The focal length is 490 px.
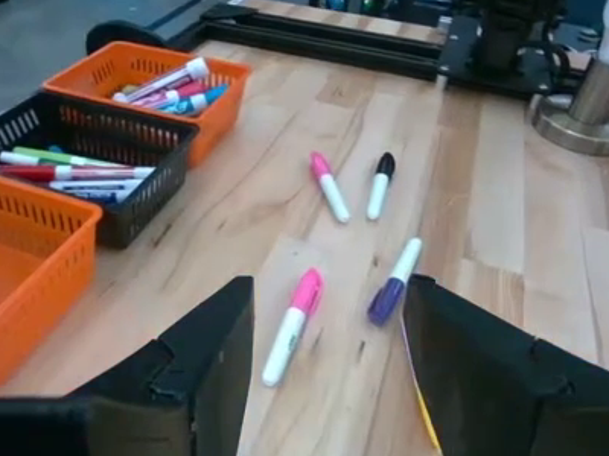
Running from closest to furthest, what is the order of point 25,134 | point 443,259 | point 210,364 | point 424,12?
point 210,364 → point 443,259 → point 25,134 → point 424,12

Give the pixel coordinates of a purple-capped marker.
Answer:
(396, 280)

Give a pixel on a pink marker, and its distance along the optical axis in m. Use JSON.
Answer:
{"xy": [293, 324], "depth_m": 0.297}

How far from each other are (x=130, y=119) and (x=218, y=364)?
363 millimetres

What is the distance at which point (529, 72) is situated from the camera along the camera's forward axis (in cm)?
55.9

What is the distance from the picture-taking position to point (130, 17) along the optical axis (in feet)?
9.735

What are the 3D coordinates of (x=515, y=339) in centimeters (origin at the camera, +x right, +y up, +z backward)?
(3.2, -1.7, -7.7)

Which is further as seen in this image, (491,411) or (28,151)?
(28,151)

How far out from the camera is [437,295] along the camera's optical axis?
0.314 feet

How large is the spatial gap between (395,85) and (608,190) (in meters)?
0.248

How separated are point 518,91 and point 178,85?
1.205 feet

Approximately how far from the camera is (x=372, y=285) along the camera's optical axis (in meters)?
0.339

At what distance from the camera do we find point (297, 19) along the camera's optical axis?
26.44 inches

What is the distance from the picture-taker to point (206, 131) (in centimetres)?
40.8

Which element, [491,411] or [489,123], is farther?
[489,123]

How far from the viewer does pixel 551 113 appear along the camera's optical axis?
0.509 metres

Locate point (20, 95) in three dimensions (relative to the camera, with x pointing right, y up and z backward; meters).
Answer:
(-1.300, 0.610, -2.183)

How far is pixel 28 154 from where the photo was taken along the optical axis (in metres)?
0.378

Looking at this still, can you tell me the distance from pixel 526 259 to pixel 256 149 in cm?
24.5
